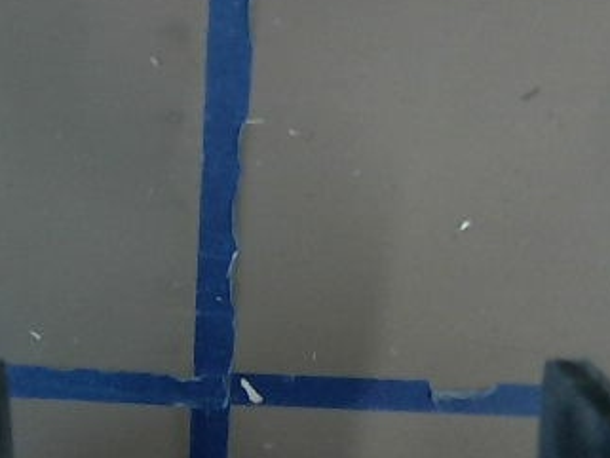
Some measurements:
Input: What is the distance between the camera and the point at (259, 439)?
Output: 22.1 centimetres
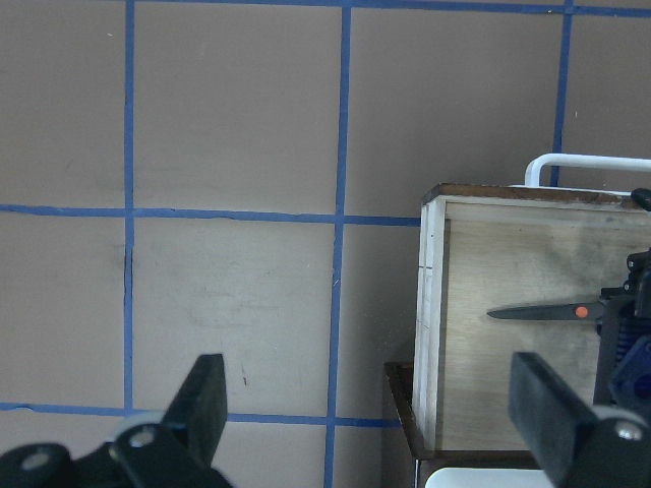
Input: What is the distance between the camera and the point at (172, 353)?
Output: 54.3 centimetres
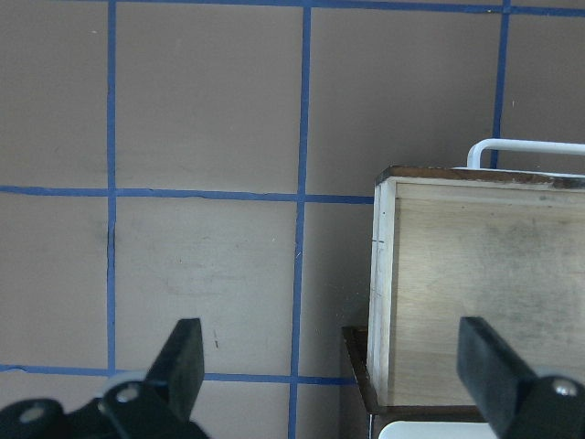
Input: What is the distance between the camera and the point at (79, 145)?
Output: 53.6 centimetres
